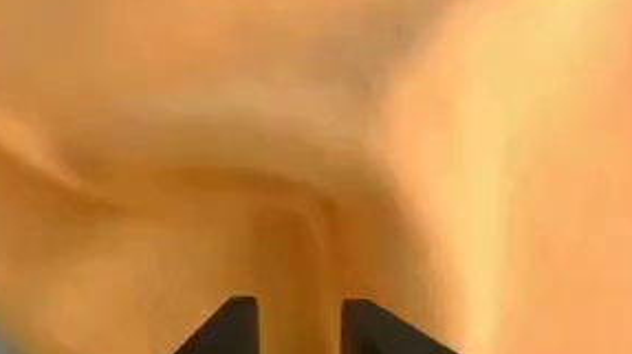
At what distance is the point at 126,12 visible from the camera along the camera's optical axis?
0.146m

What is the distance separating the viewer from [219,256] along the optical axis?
14.1 cm

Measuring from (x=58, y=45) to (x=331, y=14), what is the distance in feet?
0.191

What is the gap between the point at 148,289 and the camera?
13.5 centimetres

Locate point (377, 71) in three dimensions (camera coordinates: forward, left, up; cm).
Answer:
(15.2, -1.2, 2.2)

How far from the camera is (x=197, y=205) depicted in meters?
0.141

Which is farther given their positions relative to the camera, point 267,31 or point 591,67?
point 591,67

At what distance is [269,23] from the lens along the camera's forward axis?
154mm

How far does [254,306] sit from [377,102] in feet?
0.201

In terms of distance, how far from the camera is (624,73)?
0.580ft

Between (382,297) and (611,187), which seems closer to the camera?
(382,297)

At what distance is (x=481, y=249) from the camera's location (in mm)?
151

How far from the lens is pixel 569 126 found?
0.169 metres

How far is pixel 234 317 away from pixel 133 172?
0.176ft

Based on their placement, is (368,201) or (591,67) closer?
(368,201)

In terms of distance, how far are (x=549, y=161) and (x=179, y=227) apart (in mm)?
84

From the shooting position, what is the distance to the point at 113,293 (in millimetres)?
133

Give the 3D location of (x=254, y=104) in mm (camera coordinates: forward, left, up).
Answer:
(143, 13, 14)

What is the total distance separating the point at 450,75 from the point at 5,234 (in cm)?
9.6

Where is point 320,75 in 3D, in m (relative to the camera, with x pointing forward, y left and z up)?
(0.150, 0.000, 0.021)

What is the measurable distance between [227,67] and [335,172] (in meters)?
0.032
